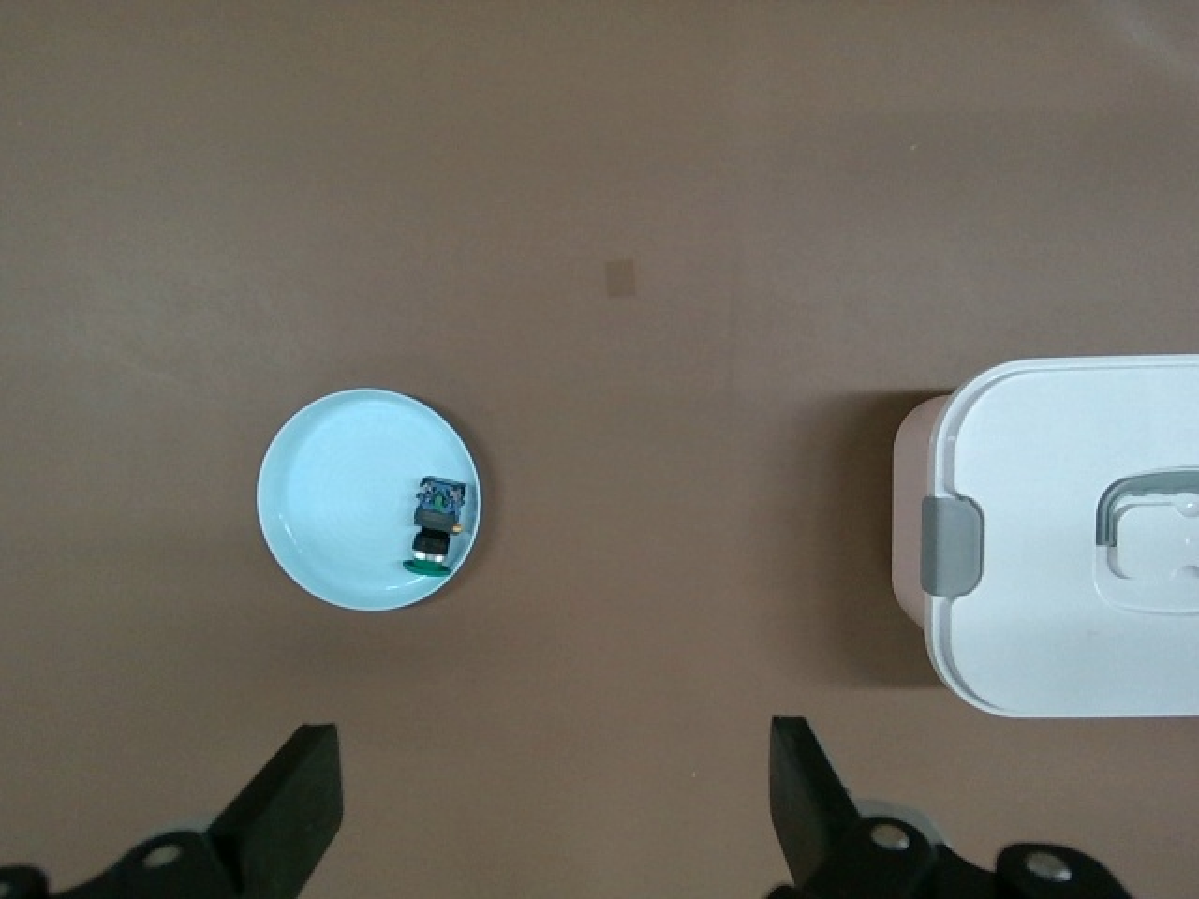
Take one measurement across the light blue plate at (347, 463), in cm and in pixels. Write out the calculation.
Real size ≈ 18.3 cm
Edges: (369, 390), (369, 609)
Size in the image = 609 - 390 = 219 px
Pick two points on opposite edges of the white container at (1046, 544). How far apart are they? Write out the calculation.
Real size ≈ 23.2 cm
Edges: (1046, 360), (1046, 716)
Size in the image = 716 - 360 = 356 px
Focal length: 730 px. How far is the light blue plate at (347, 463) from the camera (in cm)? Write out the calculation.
Distance from the camera = focal length * real size / size in the image = 730 * 18.3 / 219 = 61.0 cm
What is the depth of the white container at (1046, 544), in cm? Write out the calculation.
Distance from the camera = focal length * real size / size in the image = 730 * 23.2 / 356 = 47.6 cm
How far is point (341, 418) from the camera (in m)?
0.606
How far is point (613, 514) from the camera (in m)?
0.614
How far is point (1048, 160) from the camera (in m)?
0.587
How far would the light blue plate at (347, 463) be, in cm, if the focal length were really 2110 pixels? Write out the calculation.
Distance from the camera = focal length * real size / size in the image = 2110 * 18.3 / 219 = 176.3 cm
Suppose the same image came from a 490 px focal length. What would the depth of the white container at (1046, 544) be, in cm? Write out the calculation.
Distance from the camera = focal length * real size / size in the image = 490 * 23.2 / 356 = 31.9 cm
